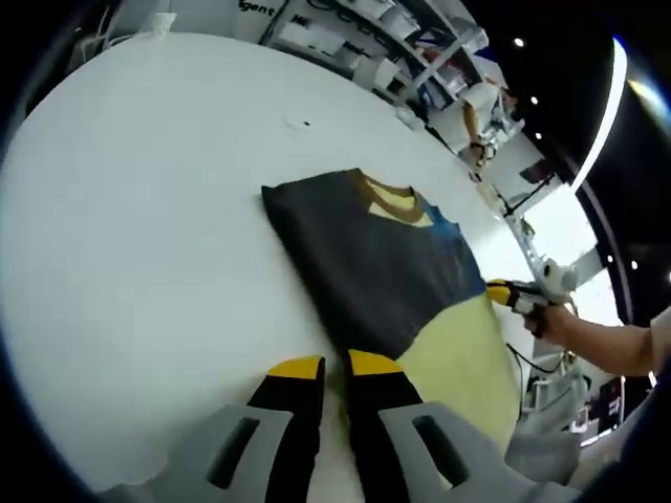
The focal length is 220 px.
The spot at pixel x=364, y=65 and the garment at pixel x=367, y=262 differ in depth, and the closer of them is the garment at pixel x=367, y=262.
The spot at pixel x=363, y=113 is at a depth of 47.3 cm.
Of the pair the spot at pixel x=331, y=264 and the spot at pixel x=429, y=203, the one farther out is the spot at pixel x=429, y=203.
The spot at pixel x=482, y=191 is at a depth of 115.2 cm.
